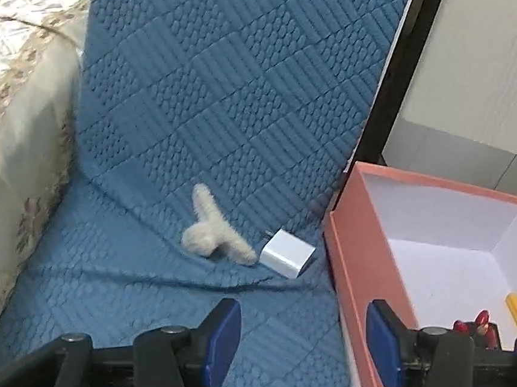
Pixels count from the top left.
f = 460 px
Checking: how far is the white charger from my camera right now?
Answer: around 573 millimeters
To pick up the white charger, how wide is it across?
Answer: around 56 millimeters
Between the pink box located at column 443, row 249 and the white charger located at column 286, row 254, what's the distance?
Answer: around 286 millimeters
